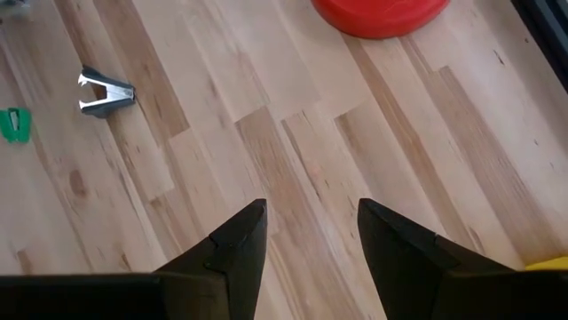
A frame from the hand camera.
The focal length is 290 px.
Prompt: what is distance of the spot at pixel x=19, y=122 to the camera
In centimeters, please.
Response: The camera is 32.7 centimeters from the spot at pixel x=19, y=122.

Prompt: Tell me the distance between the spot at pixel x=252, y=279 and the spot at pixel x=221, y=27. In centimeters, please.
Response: Looks like 28.5 centimeters.

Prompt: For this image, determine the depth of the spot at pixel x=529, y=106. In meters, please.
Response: Somewhere near 0.247 meters.

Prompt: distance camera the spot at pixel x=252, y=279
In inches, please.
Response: It's roughly 3.2 inches from the lens.

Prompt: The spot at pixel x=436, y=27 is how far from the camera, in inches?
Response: Maybe 10.3 inches.

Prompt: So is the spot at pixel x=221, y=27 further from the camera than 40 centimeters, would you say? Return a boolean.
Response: False

